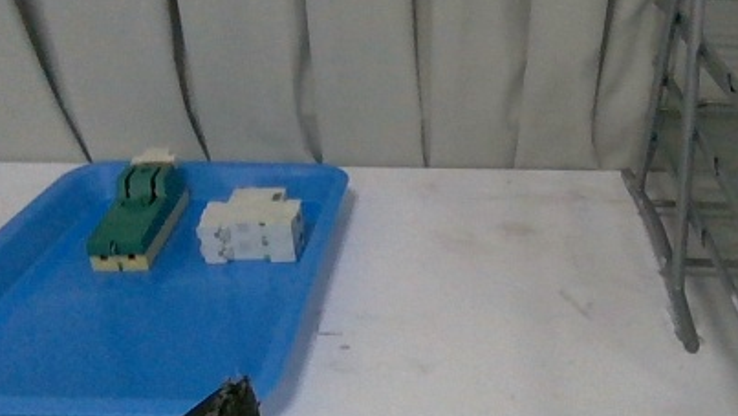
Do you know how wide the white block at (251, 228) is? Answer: The white block at (251, 228): about 8.2 centimetres.
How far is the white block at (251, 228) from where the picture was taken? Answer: Close to 58.4 centimetres.
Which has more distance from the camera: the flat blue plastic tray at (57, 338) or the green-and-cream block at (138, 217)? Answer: That's the green-and-cream block.
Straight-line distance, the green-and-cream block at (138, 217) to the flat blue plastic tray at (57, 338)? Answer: ~12.7 centimetres
